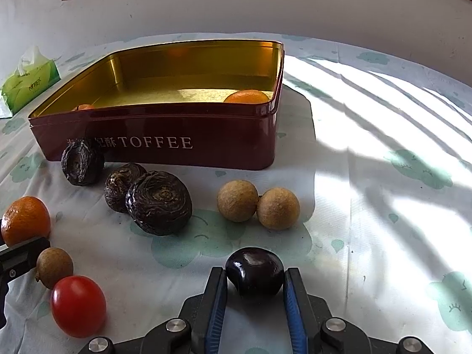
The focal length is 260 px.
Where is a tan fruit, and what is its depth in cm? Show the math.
Position in the image: (238, 197)
Endpoints: (217, 201), (258, 201)
Apparent span = 258 - 217 = 41 px
Physical span ~ 2.2 cm
Depth = focal length * physical span / apparent span = 260 * 2.2 / 41 = 14.0 cm
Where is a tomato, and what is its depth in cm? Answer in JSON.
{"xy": [76, 299], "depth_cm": 9.3}
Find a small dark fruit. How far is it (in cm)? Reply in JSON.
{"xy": [83, 156], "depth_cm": 15.8}
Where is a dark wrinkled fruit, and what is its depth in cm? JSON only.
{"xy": [158, 202], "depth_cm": 13.3}
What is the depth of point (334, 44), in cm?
41.4
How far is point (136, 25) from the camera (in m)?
0.585
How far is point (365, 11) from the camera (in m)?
0.431
